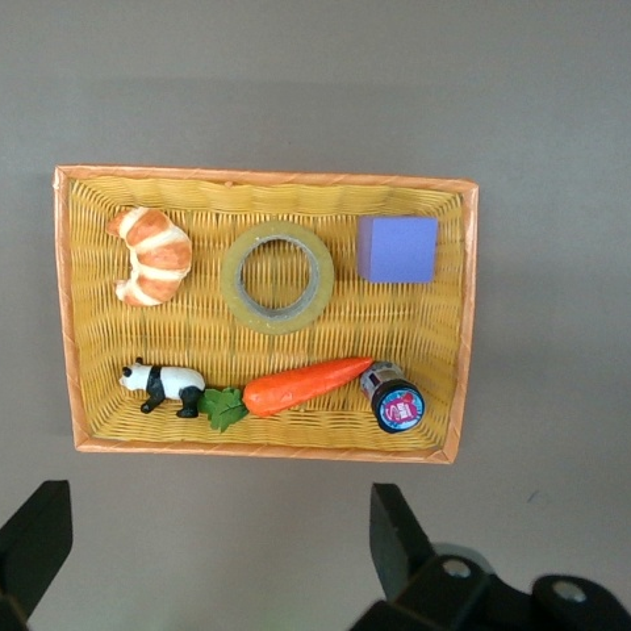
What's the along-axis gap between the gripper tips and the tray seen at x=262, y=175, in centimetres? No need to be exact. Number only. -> 32
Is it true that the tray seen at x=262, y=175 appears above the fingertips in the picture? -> yes
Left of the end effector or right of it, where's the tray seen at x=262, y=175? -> right
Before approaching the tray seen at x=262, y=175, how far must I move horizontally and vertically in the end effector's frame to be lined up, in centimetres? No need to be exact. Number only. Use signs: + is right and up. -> [2, 17]
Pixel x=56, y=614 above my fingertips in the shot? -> no
